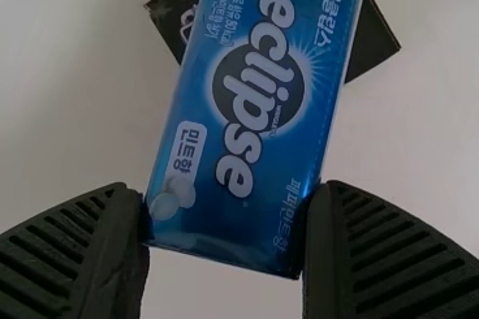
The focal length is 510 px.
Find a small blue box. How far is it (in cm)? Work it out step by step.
Position in the image: (266, 59)
Opposite edges: (176, 89), (329, 124)
Size in the image = sqrt((329 - 176)^2 + (124 - 89)^2) = 157 px
True size: about 3.7 cm
Depth = focal length * true size / size in the image = 510 * 3.7 / 157 = 12.0 cm
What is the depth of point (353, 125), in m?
0.18
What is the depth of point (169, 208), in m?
0.12
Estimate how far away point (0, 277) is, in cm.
8.8
